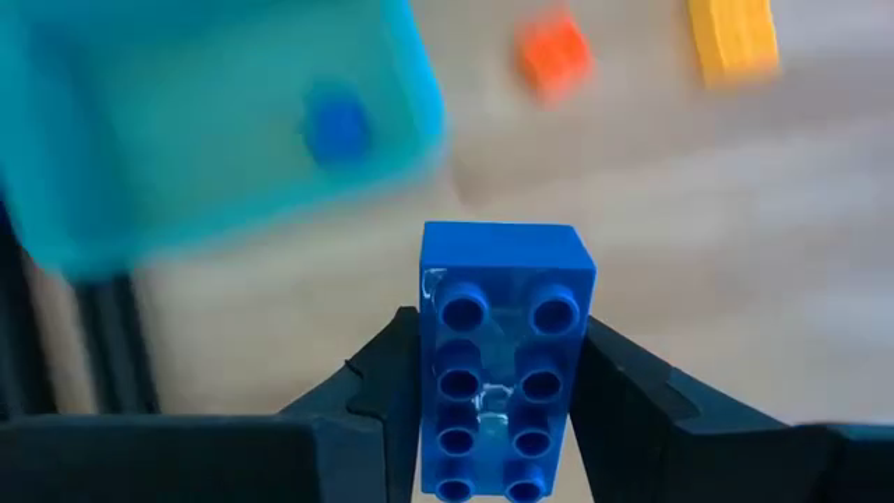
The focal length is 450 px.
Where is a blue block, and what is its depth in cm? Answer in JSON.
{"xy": [507, 273], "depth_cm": 7.9}
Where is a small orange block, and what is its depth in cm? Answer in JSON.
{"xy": [551, 42], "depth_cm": 24.4}
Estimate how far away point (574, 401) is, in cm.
9.0
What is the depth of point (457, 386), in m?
0.087
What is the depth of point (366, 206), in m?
0.257
